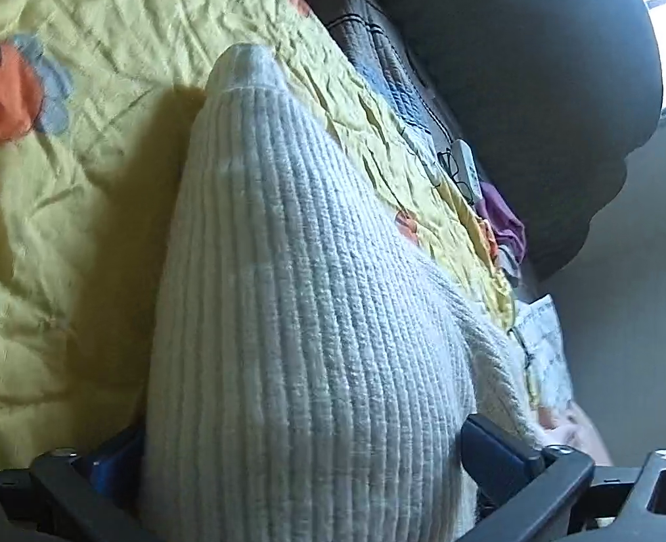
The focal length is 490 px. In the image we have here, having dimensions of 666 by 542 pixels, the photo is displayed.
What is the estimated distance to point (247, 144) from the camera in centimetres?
16.7

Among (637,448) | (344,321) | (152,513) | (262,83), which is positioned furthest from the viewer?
(637,448)

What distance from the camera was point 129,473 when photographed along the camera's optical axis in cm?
10.4

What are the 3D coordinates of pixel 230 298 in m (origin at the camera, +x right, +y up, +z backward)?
(-0.026, -0.007, -0.125)

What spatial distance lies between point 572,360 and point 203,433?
2452 mm

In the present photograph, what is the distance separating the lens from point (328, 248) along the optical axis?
142 millimetres

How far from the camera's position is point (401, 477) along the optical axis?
0.115m

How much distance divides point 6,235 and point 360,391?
11.0 cm

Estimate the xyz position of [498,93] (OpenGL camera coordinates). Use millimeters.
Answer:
(551, 596, -1500)

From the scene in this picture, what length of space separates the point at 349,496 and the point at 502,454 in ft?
0.124

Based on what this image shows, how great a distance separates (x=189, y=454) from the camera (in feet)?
0.338

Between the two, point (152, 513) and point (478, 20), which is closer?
point (152, 513)

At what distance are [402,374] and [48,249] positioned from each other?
0.372 feet

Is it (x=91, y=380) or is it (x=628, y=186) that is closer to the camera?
(x=91, y=380)

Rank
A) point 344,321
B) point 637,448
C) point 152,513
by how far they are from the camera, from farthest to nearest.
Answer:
1. point 637,448
2. point 344,321
3. point 152,513

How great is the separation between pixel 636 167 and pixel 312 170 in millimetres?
2167

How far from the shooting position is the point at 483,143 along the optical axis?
168.1cm

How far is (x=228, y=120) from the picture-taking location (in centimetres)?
18.0

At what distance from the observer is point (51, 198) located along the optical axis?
5.54 inches

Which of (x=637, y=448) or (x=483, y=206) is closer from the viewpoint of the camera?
(x=483, y=206)

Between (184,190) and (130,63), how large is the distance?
0.082m

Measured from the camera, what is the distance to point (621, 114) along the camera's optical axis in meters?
1.553

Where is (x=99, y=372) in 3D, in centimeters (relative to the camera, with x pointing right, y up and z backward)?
(-7.2, -3.1, -13.7)
